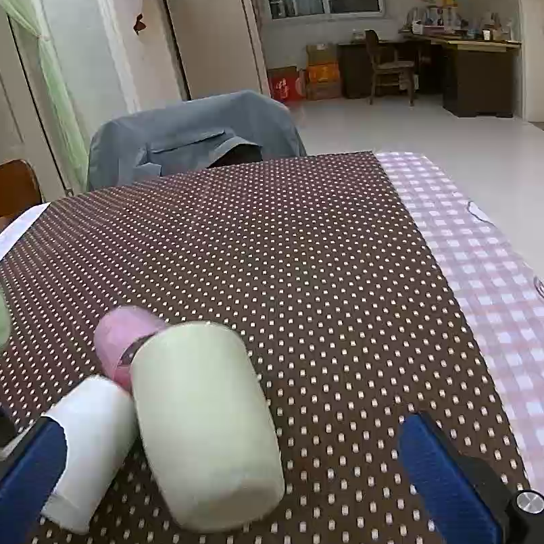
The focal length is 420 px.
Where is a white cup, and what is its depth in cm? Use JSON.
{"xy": [89, 444], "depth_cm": 22.3}
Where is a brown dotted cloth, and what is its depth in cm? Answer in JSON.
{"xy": [265, 261], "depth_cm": 42.7}
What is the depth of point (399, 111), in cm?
331.4
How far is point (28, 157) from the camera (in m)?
2.127
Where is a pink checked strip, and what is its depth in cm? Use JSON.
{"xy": [521, 315], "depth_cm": 28.8}
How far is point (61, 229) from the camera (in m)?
0.624
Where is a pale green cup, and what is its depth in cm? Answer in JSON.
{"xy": [210, 424], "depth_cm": 20.1}
